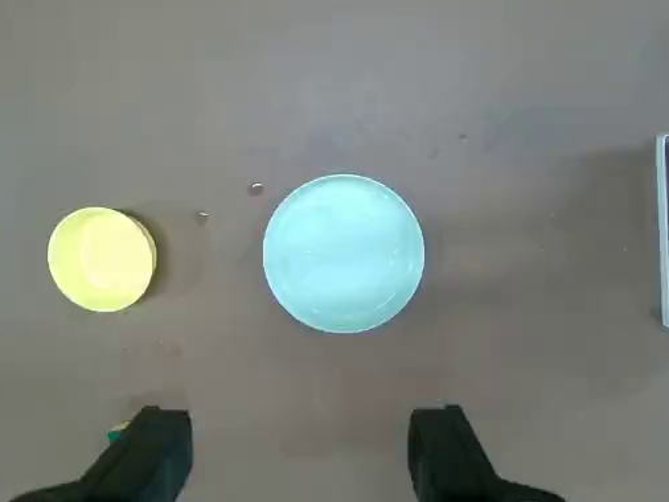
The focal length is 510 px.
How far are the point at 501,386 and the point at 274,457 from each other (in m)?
0.30

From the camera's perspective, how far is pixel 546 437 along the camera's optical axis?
63.1cm

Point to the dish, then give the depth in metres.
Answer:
[102,259], 0.606 metres

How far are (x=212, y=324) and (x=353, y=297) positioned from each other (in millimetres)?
176

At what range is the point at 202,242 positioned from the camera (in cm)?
60.6

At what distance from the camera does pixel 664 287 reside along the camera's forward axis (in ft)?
1.93

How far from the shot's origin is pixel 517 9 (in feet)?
1.80

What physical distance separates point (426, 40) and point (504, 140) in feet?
0.46

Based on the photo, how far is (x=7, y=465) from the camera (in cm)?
66.6

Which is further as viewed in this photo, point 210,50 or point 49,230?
point 49,230

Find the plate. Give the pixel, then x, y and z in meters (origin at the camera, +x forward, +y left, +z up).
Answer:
[344, 254], at (0.598, -0.012, -0.004)

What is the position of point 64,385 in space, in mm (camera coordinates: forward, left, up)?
(644, 343, -171)

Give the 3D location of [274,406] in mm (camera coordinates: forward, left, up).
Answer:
(637, 75, -195)

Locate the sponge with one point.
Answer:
[115, 435]

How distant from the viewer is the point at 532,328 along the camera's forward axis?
23.93 inches

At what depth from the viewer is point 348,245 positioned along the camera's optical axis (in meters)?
0.60

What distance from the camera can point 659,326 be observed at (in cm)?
60.2

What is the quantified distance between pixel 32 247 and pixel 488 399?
58.5cm

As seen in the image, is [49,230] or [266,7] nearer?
[266,7]
